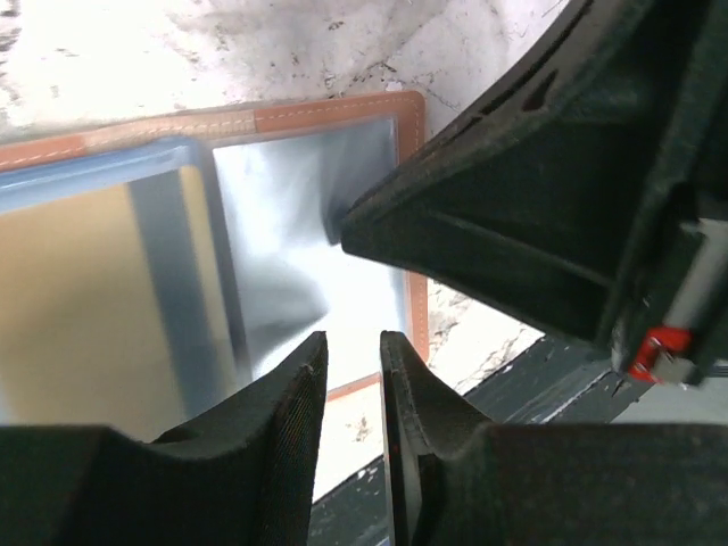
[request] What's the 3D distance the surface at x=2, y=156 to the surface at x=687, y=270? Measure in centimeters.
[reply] Somewhere around 14.2 centimeters.
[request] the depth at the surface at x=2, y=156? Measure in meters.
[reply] 0.110 meters from the camera.
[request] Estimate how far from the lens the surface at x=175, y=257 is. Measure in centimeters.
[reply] 13.8 centimeters from the camera.
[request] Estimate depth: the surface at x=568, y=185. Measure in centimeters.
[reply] Somewhere near 10.5 centimeters.
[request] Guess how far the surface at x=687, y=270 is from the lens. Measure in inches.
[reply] Roughly 3.4 inches.
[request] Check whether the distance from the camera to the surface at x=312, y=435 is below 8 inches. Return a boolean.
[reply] True
